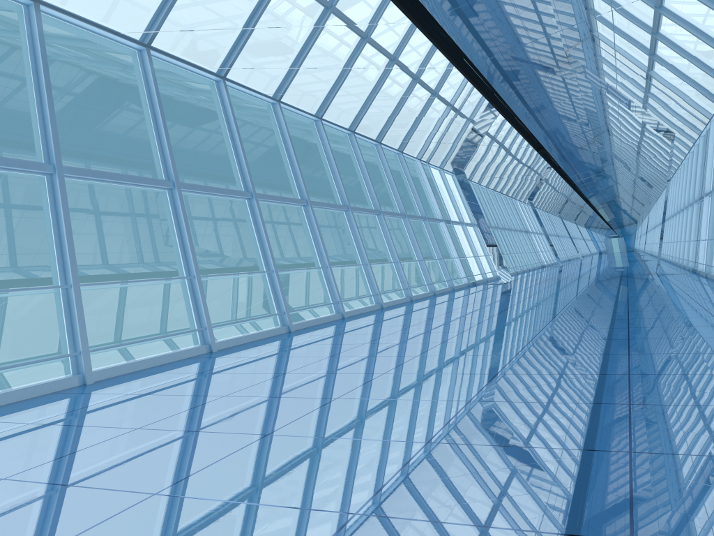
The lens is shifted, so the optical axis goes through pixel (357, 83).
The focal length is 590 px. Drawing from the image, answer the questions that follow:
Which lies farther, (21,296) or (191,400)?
(21,296)

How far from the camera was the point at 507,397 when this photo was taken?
406 centimetres

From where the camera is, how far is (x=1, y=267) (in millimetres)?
48227

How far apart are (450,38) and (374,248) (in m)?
27.1

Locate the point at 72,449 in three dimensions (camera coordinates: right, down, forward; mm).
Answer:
(-1704, 2193, 3541)

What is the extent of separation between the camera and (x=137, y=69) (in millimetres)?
50412

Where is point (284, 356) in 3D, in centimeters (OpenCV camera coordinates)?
(-83, 312, 676)

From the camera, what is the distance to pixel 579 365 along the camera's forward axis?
16.4 ft

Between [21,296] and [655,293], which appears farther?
[21,296]

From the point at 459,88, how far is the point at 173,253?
126 feet

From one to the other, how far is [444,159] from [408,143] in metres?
3.59

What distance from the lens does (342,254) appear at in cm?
3368

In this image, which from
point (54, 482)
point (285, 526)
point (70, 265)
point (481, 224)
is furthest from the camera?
point (481, 224)

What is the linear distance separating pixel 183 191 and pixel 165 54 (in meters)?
2.38

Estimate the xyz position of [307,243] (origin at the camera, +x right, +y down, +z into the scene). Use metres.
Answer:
(-2.96, 9.57, 35.49)

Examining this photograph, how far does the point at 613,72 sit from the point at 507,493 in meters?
9.32

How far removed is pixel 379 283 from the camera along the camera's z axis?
105ft

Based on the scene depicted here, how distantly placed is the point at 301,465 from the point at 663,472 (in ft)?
5.48

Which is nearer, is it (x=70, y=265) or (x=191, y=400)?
(x=191, y=400)

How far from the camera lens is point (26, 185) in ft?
163

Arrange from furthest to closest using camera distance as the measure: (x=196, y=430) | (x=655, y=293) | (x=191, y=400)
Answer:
(x=655, y=293) > (x=191, y=400) > (x=196, y=430)

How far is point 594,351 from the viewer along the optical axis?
18.4 feet

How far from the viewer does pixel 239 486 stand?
2.73 m
